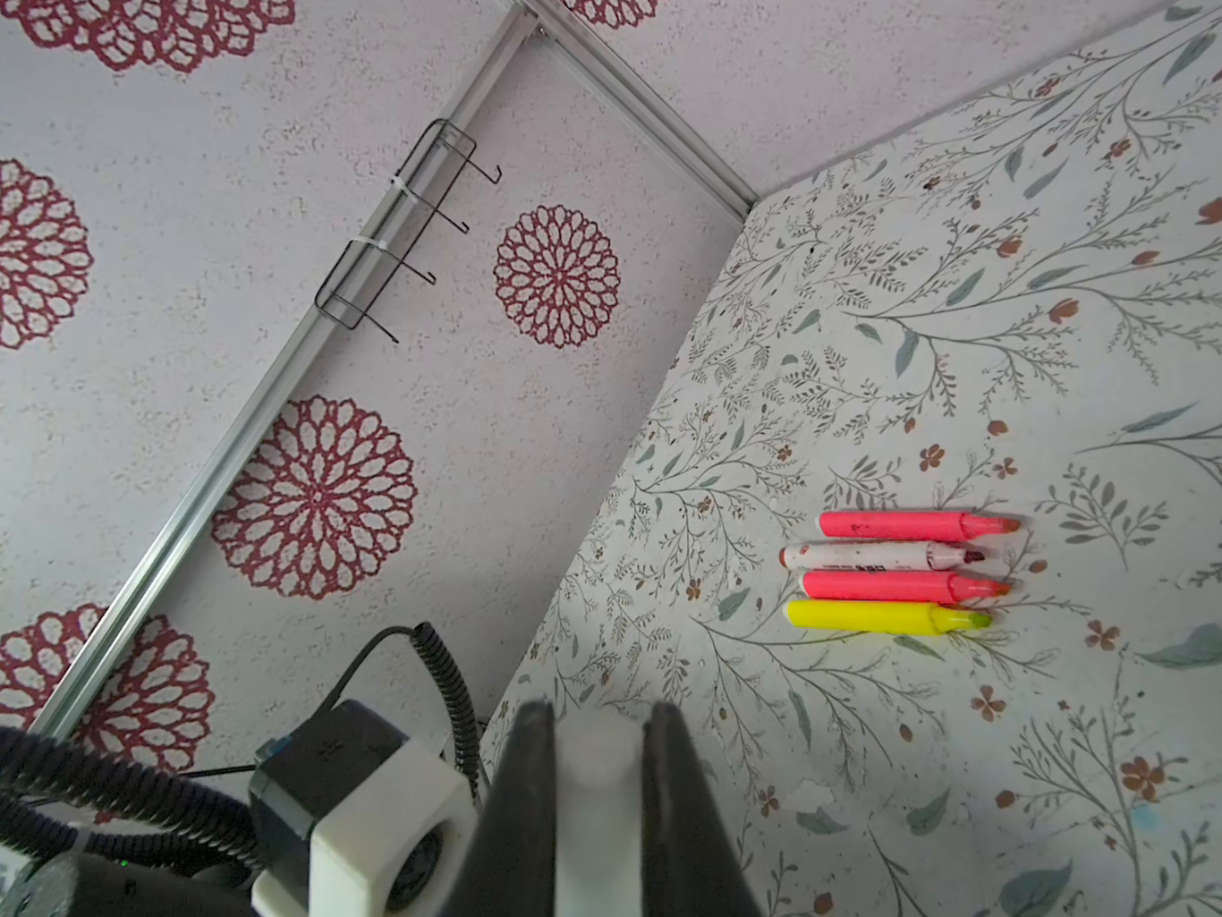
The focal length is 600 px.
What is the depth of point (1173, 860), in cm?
20.4
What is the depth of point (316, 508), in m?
0.660
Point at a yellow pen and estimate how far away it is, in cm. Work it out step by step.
Location: (878, 617)
Edges: (786, 615), (991, 621)
Size in the image = sqrt((991 - 786)^2 + (621 - 615)^2) = 205 px
True size ≈ 11.4 cm
Depth = focal length * true size / size in the image = 600 * 11.4 / 205 = 33.4 cm
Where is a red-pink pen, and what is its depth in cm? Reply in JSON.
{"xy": [843, 524], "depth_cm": 37.8}
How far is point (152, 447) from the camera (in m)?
0.602
